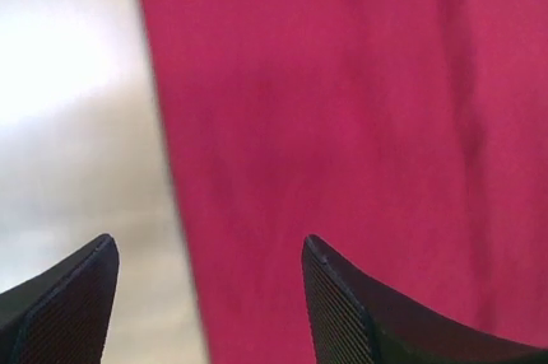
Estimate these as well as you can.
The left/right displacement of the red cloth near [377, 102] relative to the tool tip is 8.3 centimetres to the right.
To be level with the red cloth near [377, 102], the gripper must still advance 11.3 centimetres.
